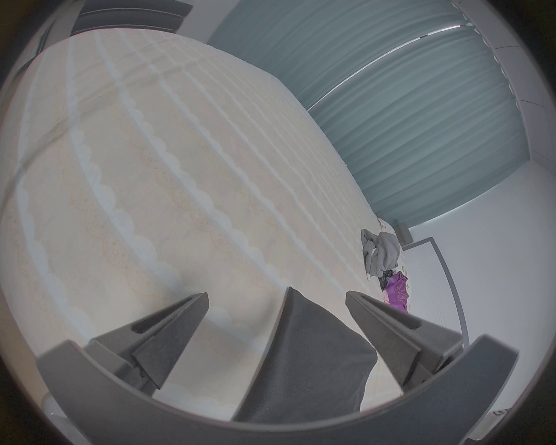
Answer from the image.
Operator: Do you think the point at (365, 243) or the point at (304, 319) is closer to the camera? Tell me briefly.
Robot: The point at (304, 319) is closer to the camera.
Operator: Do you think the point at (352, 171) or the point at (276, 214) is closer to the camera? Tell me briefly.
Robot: The point at (276, 214) is closer to the camera.
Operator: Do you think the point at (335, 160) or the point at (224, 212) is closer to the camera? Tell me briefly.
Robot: The point at (224, 212) is closer to the camera.
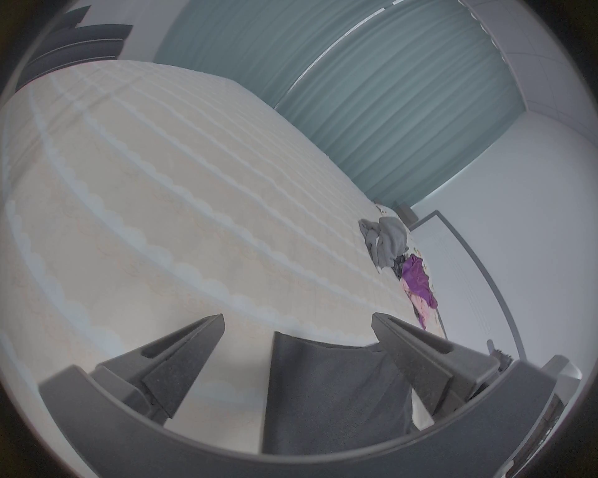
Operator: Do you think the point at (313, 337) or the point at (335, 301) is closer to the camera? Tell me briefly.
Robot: The point at (313, 337) is closer to the camera.
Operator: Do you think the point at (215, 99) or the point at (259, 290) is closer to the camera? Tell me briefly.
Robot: The point at (259, 290) is closer to the camera.
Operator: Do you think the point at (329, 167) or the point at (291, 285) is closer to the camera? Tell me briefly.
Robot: The point at (291, 285) is closer to the camera.
